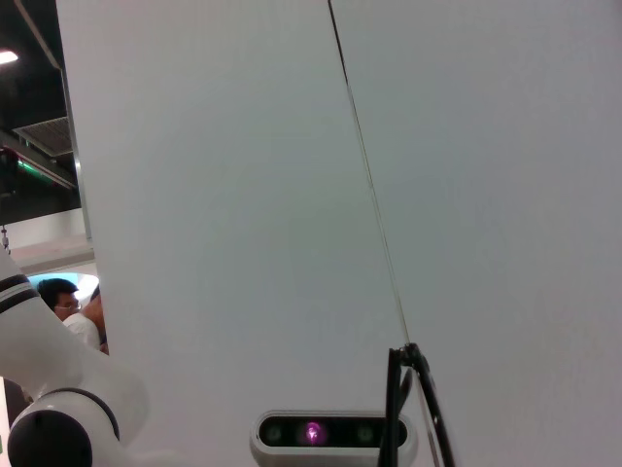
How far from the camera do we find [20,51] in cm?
362.0

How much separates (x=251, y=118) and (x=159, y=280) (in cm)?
26.4

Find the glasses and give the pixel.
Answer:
[393,409]

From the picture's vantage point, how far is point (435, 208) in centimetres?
82.6

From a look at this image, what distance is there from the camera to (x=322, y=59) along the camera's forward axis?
0.860 metres

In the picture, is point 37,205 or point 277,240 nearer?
point 277,240

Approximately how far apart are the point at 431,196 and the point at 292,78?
0.865 ft

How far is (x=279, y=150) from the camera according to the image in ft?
2.764

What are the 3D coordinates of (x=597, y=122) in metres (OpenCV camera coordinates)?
(0.392, -0.158, 0.833)

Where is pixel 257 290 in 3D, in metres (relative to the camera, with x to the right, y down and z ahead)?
(-0.084, 0.077, 0.813)

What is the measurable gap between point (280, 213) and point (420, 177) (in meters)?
0.204

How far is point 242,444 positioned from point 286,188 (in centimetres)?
35.1

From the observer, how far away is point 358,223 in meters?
0.825

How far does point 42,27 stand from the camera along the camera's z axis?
3620 millimetres

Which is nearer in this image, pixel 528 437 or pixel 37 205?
pixel 528 437

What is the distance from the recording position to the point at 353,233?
0.823 metres

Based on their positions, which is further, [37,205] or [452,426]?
[37,205]

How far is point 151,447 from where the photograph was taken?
2.569 feet

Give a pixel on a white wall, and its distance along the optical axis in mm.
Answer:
(244, 195), 833 mm
